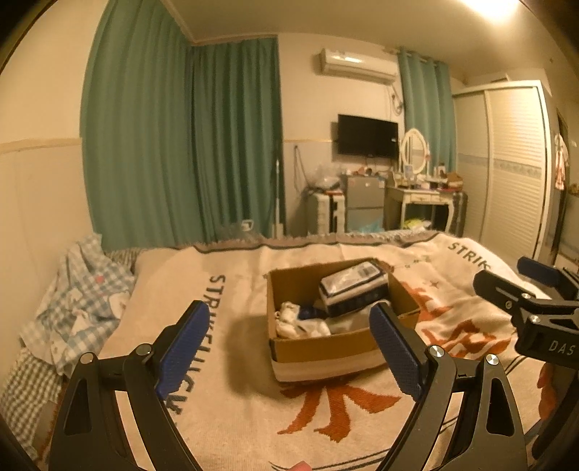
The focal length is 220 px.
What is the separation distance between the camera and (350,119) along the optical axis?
1.922 m

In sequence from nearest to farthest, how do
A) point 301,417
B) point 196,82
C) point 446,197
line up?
1. point 301,417
2. point 196,82
3. point 446,197

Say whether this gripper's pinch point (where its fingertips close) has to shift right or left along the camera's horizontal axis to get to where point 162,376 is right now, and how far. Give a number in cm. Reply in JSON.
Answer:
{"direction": "left", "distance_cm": 4.6}

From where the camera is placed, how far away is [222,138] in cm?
201.1

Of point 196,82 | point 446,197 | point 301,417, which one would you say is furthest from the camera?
point 446,197

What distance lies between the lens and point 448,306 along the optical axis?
0.383 meters

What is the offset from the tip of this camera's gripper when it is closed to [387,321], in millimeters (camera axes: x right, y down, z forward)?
(49, 2, -36)

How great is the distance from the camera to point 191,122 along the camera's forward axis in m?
1.832

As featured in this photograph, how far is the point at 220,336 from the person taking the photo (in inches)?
15.08

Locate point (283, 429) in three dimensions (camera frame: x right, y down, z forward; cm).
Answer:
(-0.4, 23.2, 20.8)

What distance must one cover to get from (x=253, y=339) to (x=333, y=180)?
1.738 meters

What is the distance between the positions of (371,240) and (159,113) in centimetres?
156.7

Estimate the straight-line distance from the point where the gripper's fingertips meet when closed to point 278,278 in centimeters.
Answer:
28.3

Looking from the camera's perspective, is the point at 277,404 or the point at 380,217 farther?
the point at 380,217

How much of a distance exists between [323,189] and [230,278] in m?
1.569

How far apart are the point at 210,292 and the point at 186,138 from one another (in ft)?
6.197

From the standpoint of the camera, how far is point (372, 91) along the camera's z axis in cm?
188.5

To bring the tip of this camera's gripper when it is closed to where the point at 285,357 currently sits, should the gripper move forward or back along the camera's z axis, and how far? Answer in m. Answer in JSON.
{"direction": "forward", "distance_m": 0.119}

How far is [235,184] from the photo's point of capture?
215.8 cm

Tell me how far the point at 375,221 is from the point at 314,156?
0.875m

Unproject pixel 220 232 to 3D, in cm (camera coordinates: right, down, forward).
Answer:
(-68.5, -12.1, 225.6)

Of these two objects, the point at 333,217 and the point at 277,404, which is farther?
the point at 333,217

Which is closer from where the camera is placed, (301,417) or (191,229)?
(301,417)

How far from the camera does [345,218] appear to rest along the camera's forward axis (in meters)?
1.936

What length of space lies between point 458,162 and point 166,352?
3.187m

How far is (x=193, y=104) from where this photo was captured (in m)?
1.776

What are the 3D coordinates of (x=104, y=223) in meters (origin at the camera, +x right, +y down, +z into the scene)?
(-0.828, -0.090, 0.759)
